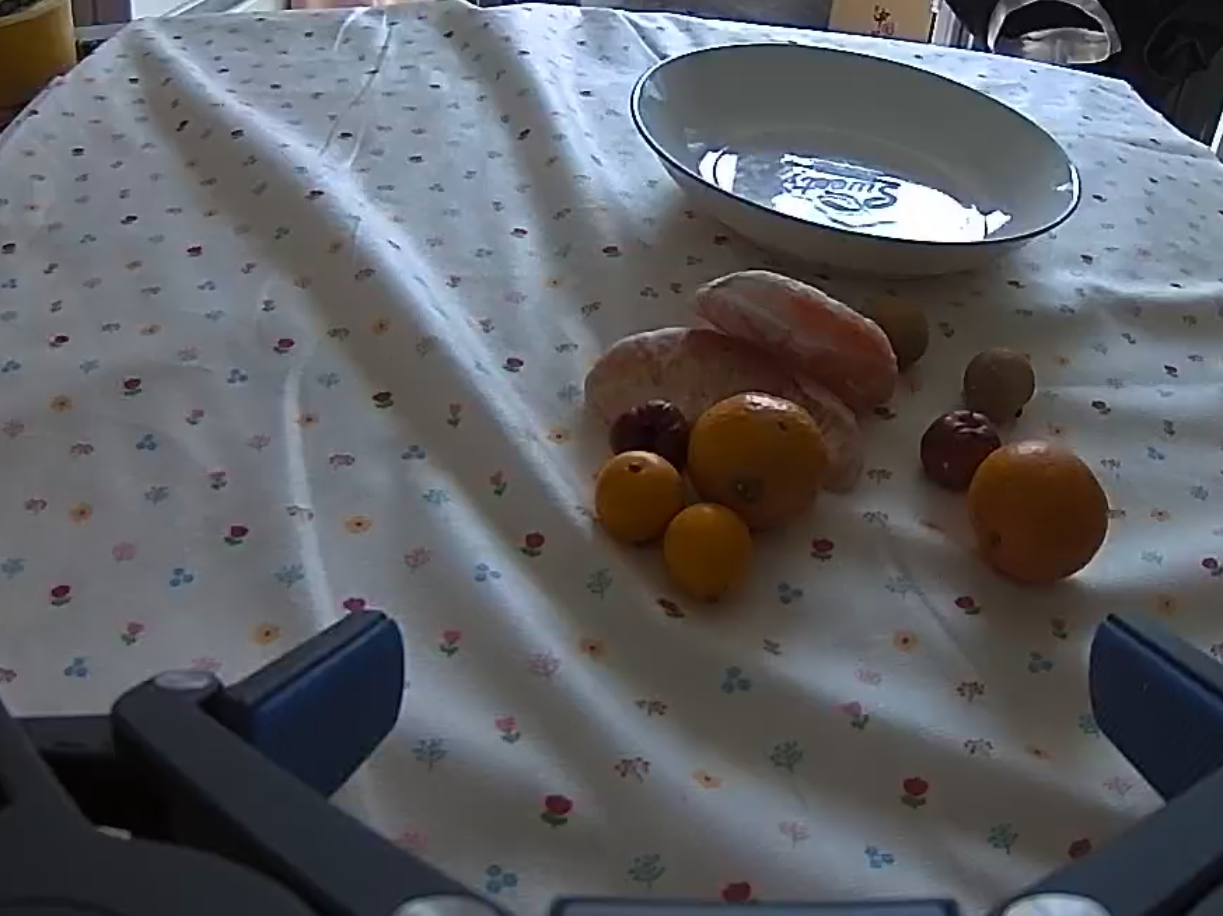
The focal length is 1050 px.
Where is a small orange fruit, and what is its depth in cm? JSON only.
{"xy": [1031, 502], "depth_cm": 28.6}
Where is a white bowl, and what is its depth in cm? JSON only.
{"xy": [845, 160], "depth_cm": 50.5}
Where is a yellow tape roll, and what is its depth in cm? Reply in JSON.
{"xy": [11, 41], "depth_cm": 44.6}
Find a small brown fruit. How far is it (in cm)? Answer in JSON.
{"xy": [961, 439], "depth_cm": 32.7}
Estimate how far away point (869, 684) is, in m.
0.265
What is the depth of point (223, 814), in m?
0.068
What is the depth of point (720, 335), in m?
0.342
